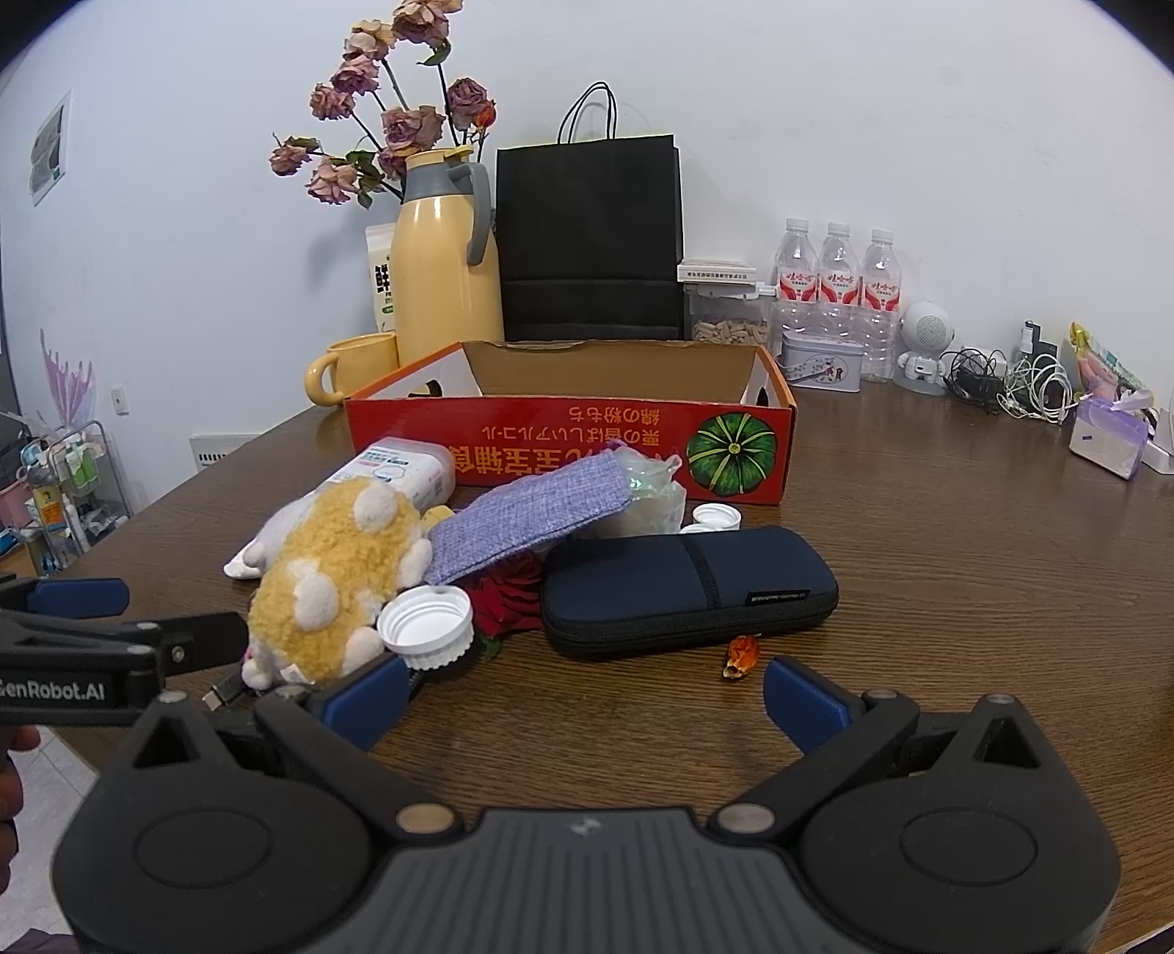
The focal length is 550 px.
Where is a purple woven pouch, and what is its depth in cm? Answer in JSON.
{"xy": [532, 511], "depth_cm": 23.7}
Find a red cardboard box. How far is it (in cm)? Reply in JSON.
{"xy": [511, 412], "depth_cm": 36.1}
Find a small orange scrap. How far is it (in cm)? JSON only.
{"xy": [743, 647], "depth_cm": 22.3}
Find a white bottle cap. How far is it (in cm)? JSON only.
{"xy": [425, 624], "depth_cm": 21.1}
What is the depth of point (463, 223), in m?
0.556
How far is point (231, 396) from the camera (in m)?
1.051
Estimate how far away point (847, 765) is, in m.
0.067
